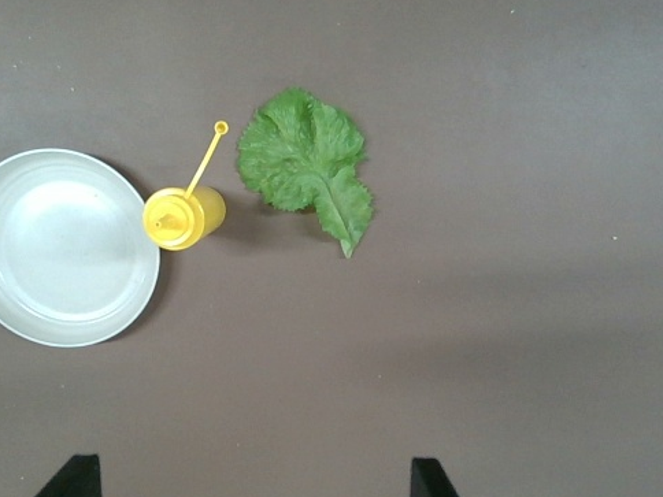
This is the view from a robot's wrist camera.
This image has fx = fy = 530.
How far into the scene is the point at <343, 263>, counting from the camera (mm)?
553 mm
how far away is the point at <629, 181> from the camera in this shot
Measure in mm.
562 mm
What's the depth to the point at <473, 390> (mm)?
580 mm
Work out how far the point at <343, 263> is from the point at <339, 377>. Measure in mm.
124 mm
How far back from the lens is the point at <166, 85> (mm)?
518 mm
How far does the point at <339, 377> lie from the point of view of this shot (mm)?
568 mm
